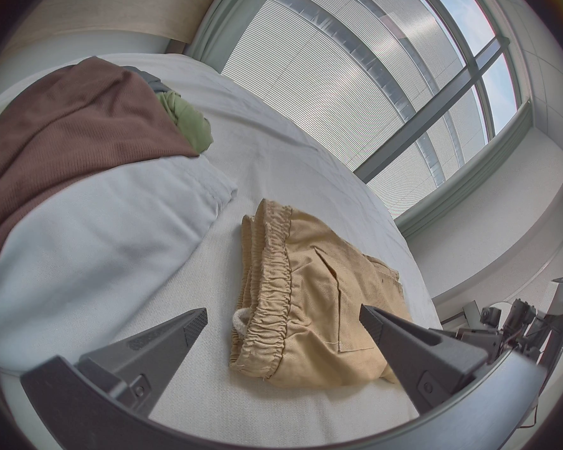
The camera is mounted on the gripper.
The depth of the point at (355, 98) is 92.9 centimetres.
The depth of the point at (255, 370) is 9.0 centimetres.
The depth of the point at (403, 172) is 126.0 centimetres.
